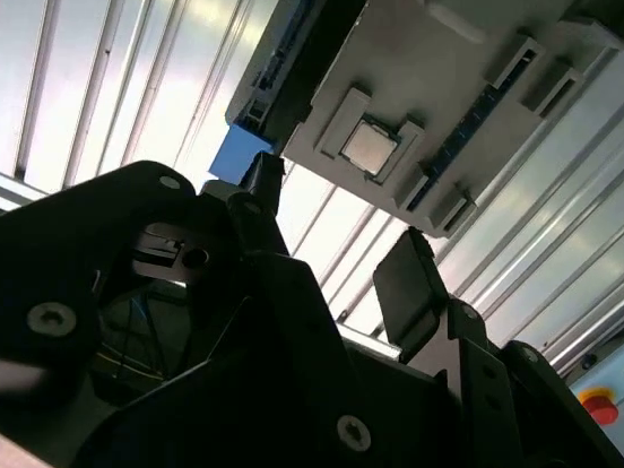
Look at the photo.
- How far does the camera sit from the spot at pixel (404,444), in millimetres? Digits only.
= 75
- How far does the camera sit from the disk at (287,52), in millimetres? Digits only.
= 178
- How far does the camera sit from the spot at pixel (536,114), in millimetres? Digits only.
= 332
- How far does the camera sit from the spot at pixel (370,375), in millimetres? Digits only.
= 87
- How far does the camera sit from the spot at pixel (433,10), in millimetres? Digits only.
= 300
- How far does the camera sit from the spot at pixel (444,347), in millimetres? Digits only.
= 103
